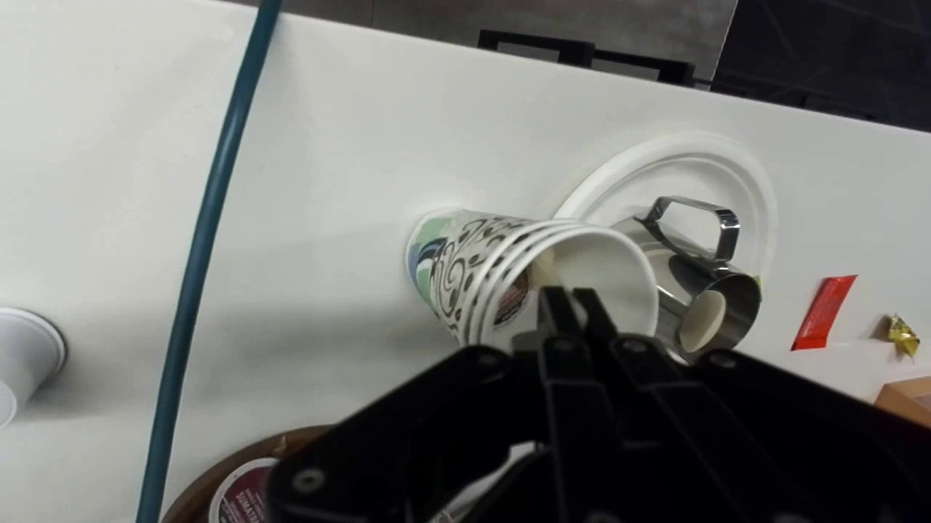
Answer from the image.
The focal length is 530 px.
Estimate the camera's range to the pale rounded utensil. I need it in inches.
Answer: approximately 11.4 inches
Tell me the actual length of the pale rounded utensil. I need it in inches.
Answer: approximately 1.4 inches
